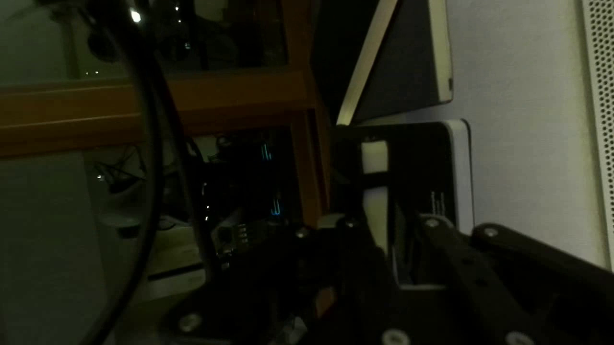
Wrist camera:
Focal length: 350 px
What's the camera depth reading for the spot at pixel <391, 324>?
=> approximately 7.3 centimetres
What's the z-distance of the spot at pixel <392, 75> from the camera?
=> approximately 25.4 centimetres
closest to cam between the spot at pixel <305, 132> and the spot at pixel <350, 20>?
=> the spot at pixel <350, 20>
what depth is the spot at pixel <1, 114> at
=> approximately 28.7 centimetres
